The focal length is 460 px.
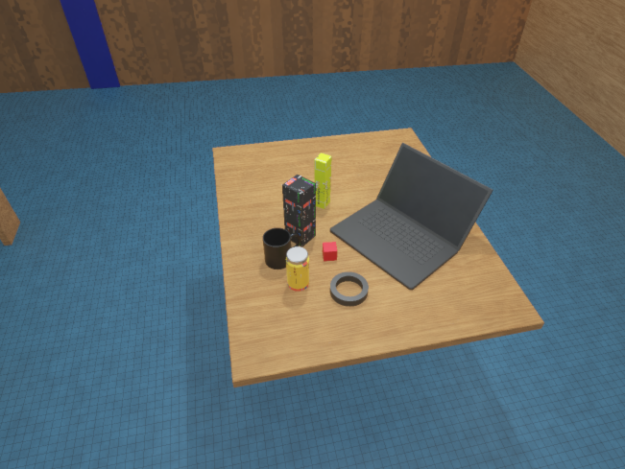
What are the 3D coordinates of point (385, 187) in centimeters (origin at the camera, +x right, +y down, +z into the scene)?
(24.8, -16.0, 155.2)

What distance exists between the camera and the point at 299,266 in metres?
1.22

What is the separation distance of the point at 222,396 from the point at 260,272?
0.85m

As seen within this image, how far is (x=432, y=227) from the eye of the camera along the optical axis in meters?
1.45

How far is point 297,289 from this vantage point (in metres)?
1.28

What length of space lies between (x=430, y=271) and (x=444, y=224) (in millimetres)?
178

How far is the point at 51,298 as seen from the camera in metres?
2.32

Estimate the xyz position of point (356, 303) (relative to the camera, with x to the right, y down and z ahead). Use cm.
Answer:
(12.2, 18.8, 125.0)

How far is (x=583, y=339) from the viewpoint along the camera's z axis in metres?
2.12

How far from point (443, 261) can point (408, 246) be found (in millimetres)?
114

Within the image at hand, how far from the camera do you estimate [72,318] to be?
7.326ft

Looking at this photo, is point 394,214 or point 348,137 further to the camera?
point 348,137

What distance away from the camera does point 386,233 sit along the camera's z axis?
4.757 ft

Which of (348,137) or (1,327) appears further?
(1,327)

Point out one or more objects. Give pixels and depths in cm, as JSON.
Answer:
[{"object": "cube", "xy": [329, 251], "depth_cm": 135.4}, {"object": "laptop", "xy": [415, 218], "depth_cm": 148.4}, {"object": "box", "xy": [300, 208], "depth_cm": 132.0}, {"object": "mug", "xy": [277, 253], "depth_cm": 131.1}]

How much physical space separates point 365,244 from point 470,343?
3.348 feet

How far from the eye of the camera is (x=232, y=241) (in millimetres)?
1445

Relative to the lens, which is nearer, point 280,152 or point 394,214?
point 394,214
